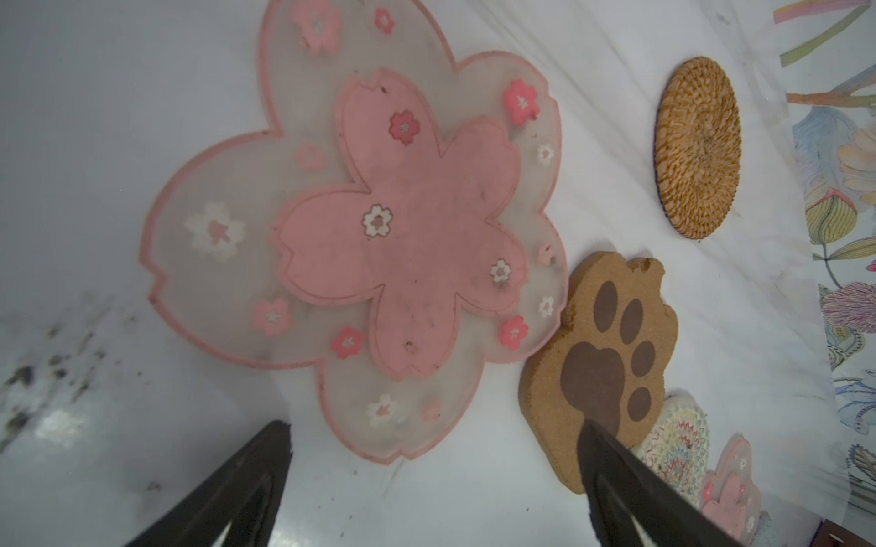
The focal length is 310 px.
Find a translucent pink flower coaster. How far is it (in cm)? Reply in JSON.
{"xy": [354, 247], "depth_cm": 10.3}
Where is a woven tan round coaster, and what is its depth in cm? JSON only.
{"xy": [698, 143], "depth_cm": 19.7}
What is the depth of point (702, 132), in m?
0.198
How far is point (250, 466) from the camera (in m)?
0.075
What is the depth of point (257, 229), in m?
0.089
